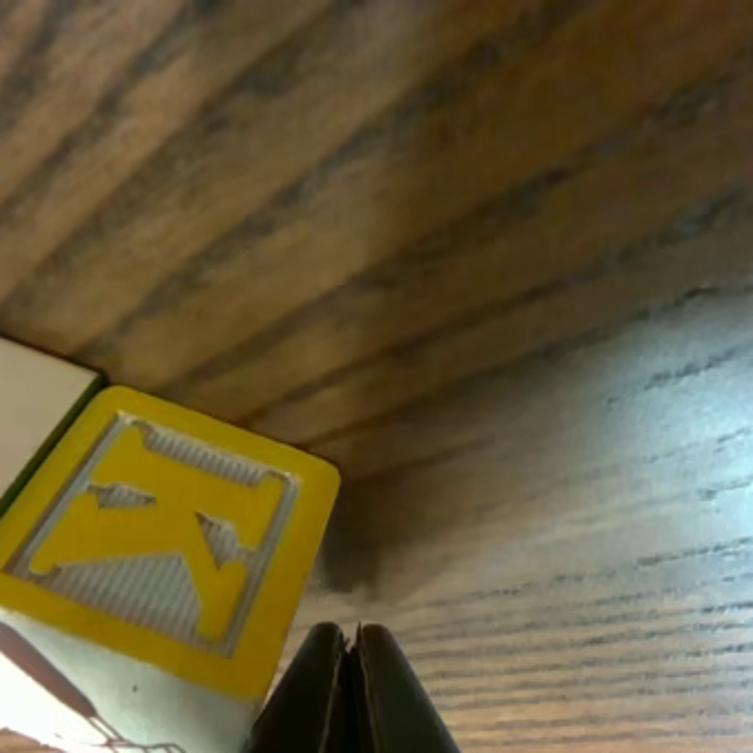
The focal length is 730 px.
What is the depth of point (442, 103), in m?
0.056
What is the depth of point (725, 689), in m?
0.096
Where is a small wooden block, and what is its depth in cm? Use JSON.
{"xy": [132, 582], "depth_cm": 7.1}
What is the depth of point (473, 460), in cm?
8.0
